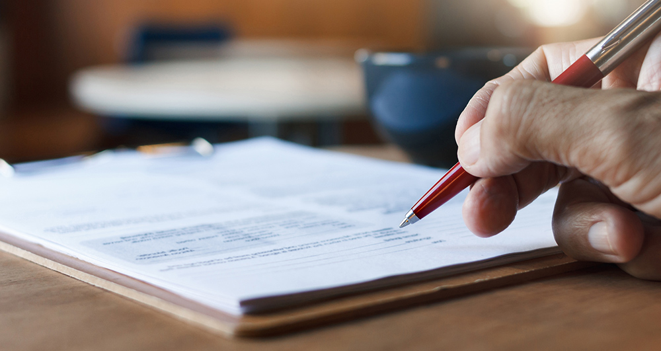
object length the red pen grip at <464, 178> (centimeters)	5.8
